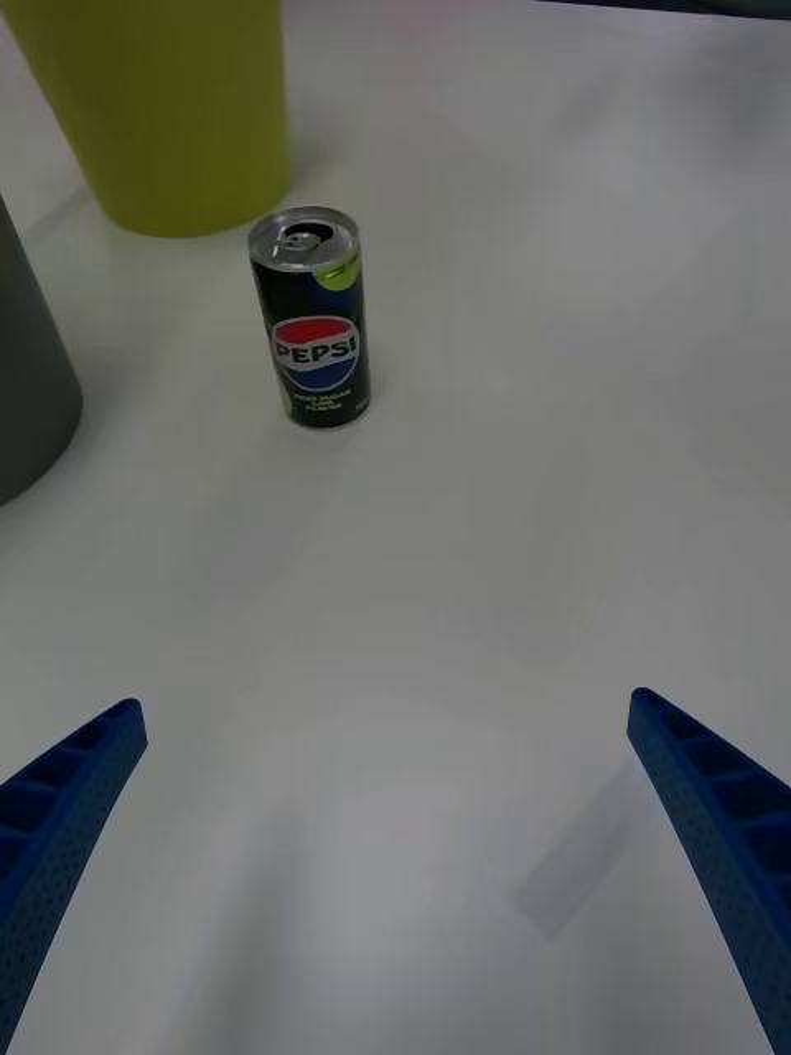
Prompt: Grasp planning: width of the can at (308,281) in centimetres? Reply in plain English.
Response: The estimated width of the can at (308,281) is 4.8cm.

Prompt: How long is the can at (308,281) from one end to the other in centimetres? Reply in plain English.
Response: Taking its longest dimension, the can at (308,281) measures about 11.2cm.

